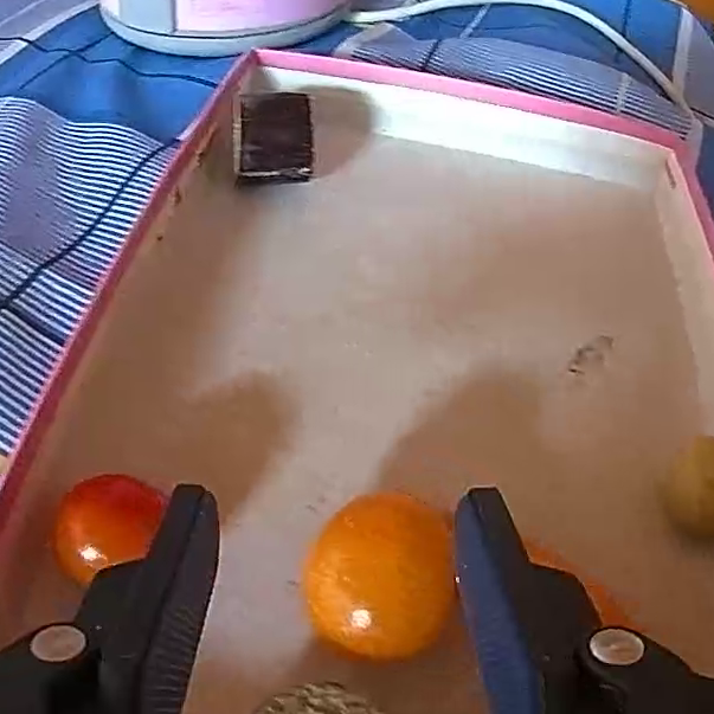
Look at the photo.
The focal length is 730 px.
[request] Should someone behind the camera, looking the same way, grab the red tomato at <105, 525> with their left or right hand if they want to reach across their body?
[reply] right
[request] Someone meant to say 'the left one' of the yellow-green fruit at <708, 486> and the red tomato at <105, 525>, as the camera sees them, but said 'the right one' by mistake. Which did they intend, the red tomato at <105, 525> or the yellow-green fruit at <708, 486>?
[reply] the red tomato
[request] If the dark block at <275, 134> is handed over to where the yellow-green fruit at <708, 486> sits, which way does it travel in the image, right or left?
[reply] right
